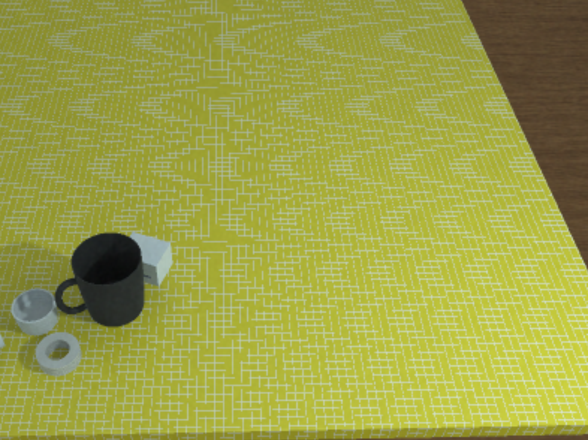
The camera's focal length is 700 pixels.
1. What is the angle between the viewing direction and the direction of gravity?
44 deg.
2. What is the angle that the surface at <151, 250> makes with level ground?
0 deg.
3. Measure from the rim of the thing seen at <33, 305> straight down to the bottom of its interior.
2.6 cm.
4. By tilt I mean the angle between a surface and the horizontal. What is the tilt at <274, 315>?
0 deg.
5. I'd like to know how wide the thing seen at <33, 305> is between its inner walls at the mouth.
5.4 cm.
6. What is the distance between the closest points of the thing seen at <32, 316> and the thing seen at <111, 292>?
1.1 cm.
